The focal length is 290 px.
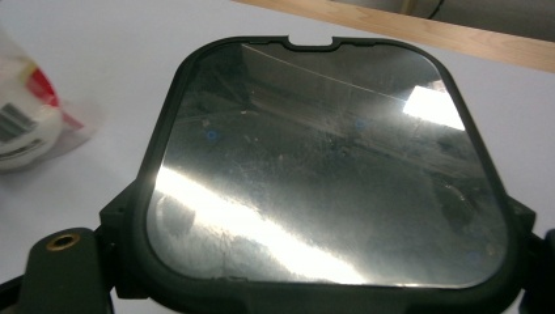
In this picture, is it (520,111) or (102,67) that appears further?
(102,67)

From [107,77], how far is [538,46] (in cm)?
45.0

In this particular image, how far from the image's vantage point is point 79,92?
0.880 feet

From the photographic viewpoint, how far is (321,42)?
0.281 m

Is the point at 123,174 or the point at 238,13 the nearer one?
the point at 123,174

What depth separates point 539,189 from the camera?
174 millimetres

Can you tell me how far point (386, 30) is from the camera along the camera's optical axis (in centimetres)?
32.2

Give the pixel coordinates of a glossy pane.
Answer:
(327, 162)

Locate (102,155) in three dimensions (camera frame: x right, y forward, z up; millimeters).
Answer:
(-137, 223, 1)

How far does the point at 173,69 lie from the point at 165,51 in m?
0.034

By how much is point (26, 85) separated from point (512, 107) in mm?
348

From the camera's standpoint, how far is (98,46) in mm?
310

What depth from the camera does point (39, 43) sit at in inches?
12.70

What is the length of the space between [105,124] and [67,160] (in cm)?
4.0

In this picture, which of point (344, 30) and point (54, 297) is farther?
point (344, 30)

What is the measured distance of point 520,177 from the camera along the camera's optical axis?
18.0 centimetres

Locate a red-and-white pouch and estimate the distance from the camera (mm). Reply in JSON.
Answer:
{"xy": [26, 118], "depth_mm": 190}

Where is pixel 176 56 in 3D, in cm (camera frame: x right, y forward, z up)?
(-10.2, 28.8, 10.1)

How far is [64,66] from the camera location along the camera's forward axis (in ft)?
0.963
